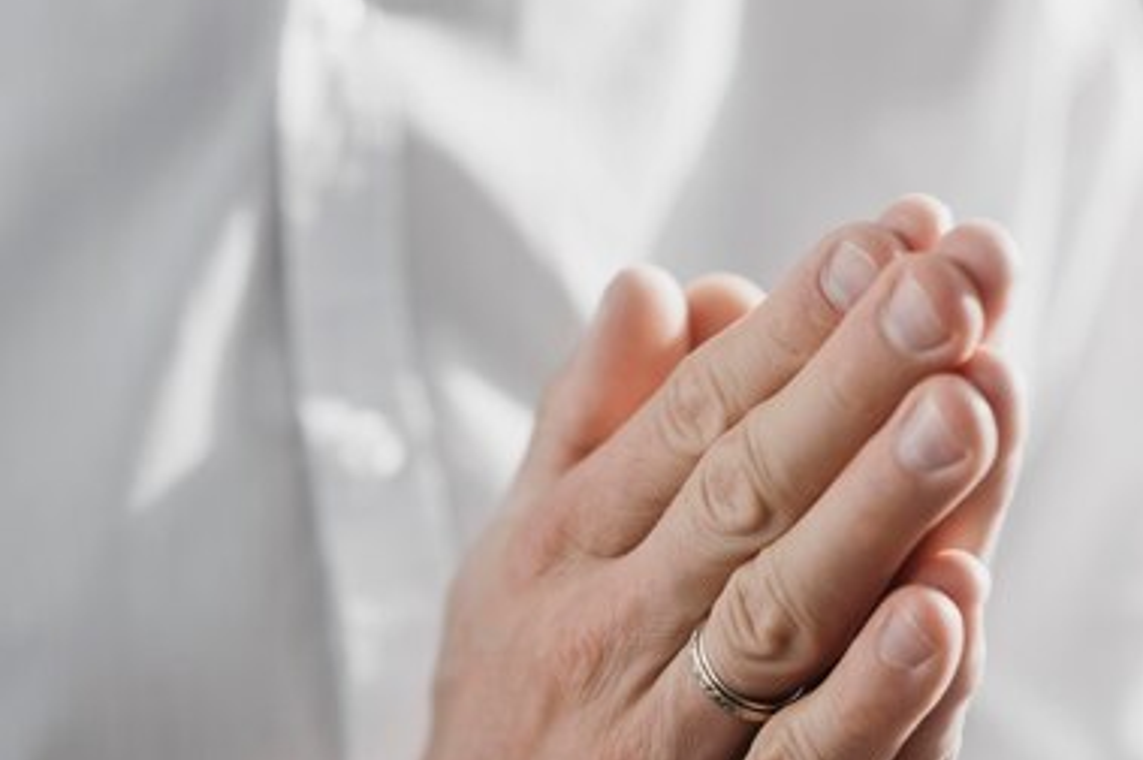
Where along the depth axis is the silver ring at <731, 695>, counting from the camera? The silver ring at <731, 695> appears at a camera distance of 83.8 centimetres.
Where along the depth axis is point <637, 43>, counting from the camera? Point <637, 43> appears at a camera distance of 104.4 centimetres.
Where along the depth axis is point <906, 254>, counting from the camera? Point <906, 254> appears at a camera distance of 81.9 centimetres.
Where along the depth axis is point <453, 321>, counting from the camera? Point <453, 321> appears at a camera distance of 101.5 centimetres.
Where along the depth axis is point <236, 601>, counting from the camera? Point <236, 601> appears at a camera distance of 97.4 centimetres.
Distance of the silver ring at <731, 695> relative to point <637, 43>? The estimated distance from the silver ring at <731, 695> to point <637, 43> is 25.7 centimetres.
